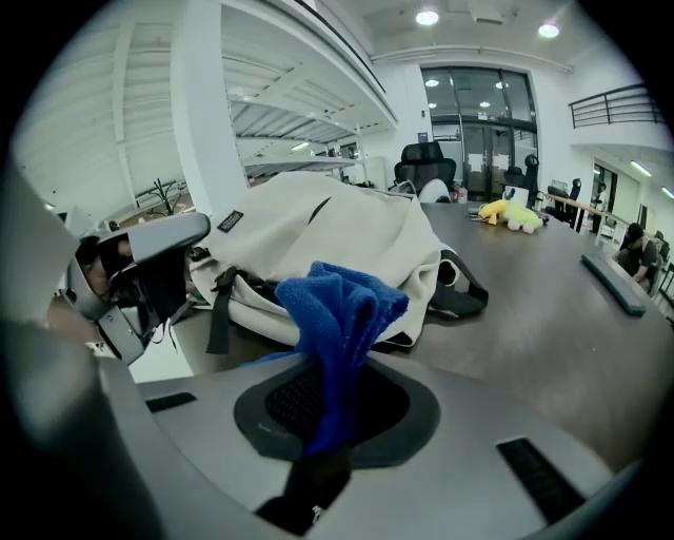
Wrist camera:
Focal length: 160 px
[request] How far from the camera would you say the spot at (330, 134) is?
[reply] The z-distance from the camera to the spot at (330, 134) is 169.1 centimeters.
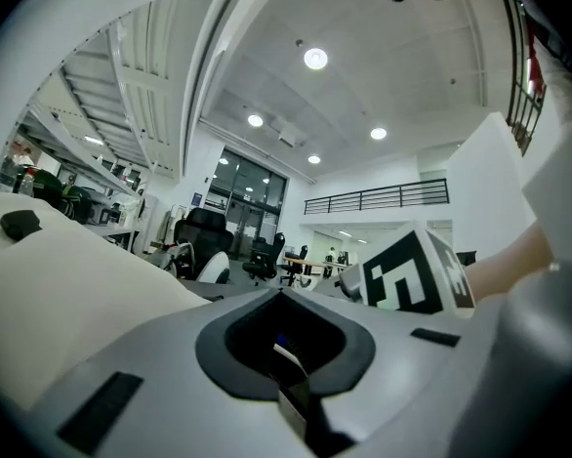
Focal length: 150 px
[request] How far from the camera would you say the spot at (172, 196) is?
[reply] The z-distance from the camera to the spot at (172, 196) is 406.3 centimeters.
